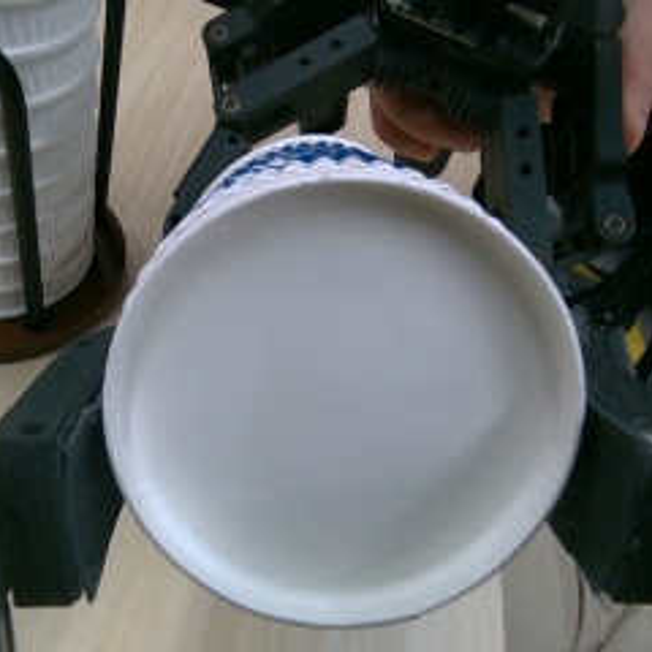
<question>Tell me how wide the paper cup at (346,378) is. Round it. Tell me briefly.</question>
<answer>That'd be about 0.06 m.</answer>
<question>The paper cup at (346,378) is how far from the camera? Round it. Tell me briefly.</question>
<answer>That's 0.08 m.</answer>
